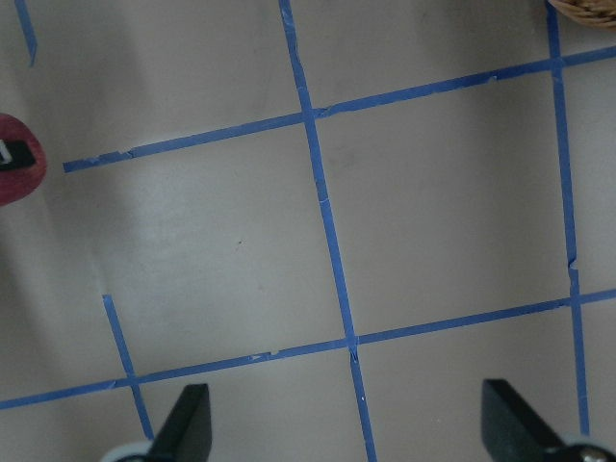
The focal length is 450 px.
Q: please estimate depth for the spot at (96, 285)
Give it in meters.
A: 0.471
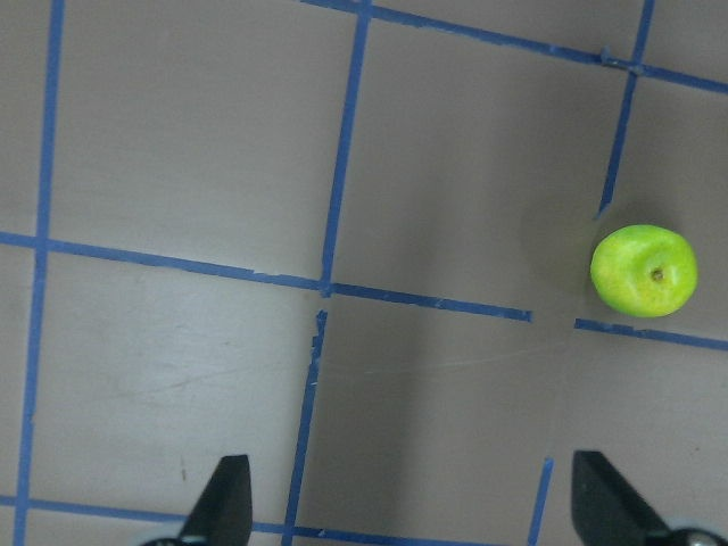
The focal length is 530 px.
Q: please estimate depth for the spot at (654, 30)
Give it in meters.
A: 0.465
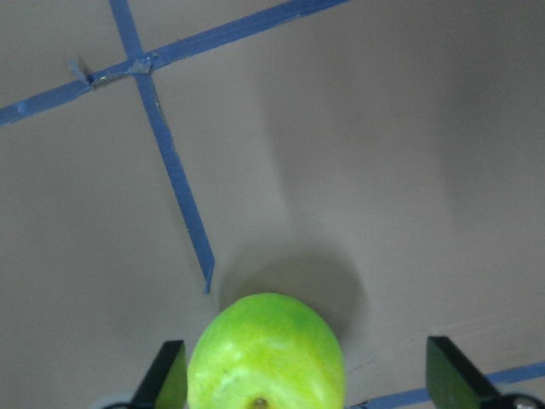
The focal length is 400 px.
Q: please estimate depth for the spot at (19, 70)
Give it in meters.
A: 0.226
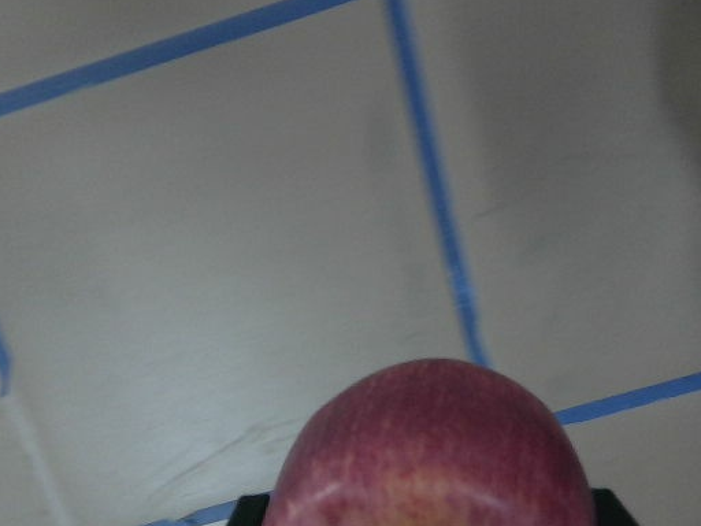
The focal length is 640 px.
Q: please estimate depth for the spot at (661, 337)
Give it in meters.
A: 0.326
